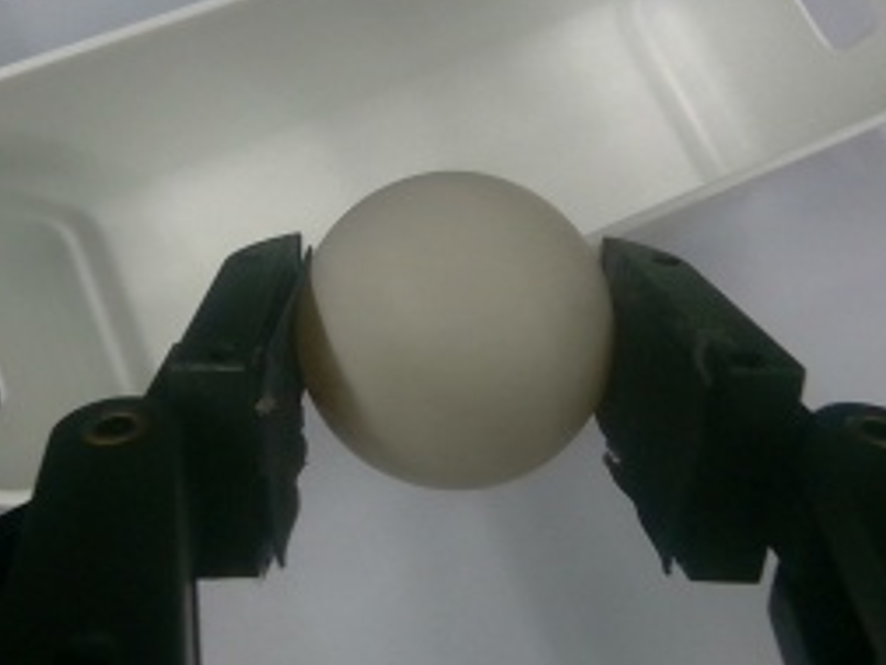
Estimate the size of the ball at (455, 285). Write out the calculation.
True size ≈ 4.1 cm
Edges: (455, 173), (455, 488)
Size in pixels = 488 - 173 = 315 px
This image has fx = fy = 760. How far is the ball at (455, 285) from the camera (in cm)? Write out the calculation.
Distance = focal length * true size / size in pixels = 760 * 4.1 / 315 = 9.9 cm
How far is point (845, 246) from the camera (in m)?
0.287
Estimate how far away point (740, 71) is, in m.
0.279
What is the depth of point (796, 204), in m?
0.290
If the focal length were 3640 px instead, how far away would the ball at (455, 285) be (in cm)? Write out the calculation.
Distance = focal length * true size / size in pixels = 3640 * 4.1 / 315 = 47.4 cm
